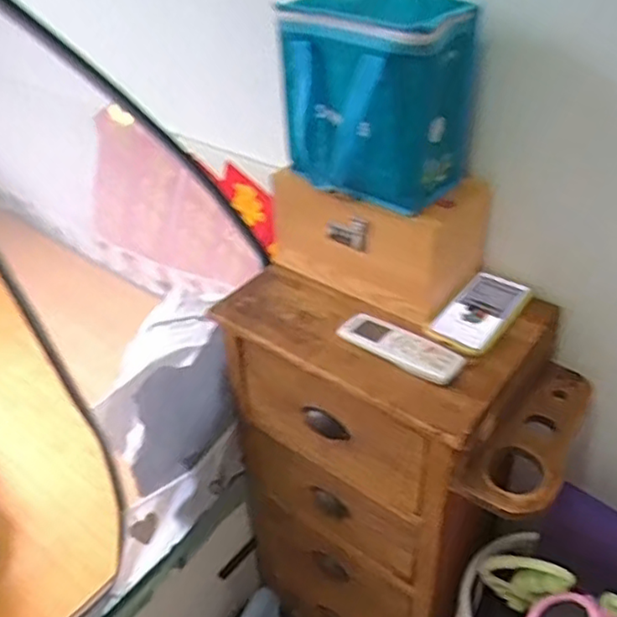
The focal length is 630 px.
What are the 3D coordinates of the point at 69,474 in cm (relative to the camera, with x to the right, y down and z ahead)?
(-42.5, 29.4, 112.9)

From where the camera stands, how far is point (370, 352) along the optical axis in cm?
77.7

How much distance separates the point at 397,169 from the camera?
0.732m

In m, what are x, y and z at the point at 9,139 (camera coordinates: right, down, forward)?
(-0.702, -0.397, 1.485)

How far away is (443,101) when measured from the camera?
721mm

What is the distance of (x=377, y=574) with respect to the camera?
0.986m

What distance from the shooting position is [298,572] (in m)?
1.184

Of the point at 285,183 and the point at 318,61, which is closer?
the point at 318,61

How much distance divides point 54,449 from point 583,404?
3.066 ft

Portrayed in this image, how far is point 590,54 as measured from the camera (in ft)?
2.048

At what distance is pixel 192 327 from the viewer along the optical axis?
111.5 centimetres

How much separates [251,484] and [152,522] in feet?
0.724

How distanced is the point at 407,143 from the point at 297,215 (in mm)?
208

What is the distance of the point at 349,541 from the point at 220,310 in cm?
42.1

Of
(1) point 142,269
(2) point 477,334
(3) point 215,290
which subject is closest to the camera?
(2) point 477,334

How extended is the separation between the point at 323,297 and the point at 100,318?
83.0 cm

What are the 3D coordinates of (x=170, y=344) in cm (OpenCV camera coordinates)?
(-24.5, 6.5, 112.2)

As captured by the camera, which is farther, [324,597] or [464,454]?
[324,597]

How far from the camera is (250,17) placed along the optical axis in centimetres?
107.0

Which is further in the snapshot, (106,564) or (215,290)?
(215,290)

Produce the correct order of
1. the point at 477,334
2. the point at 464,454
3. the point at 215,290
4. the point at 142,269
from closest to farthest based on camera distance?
1. the point at 464,454
2. the point at 477,334
3. the point at 215,290
4. the point at 142,269

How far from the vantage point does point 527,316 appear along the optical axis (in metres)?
0.826

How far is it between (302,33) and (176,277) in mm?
751
